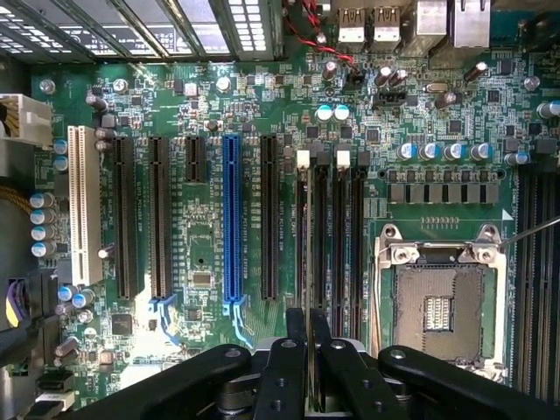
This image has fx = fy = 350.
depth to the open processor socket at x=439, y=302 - 19.4 cm
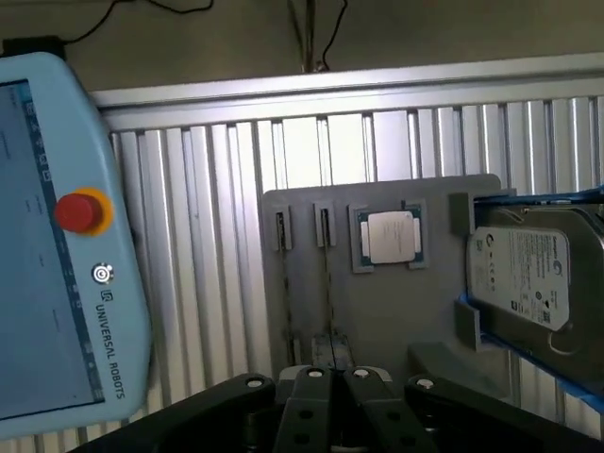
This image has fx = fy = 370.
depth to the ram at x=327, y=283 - 32.1 cm
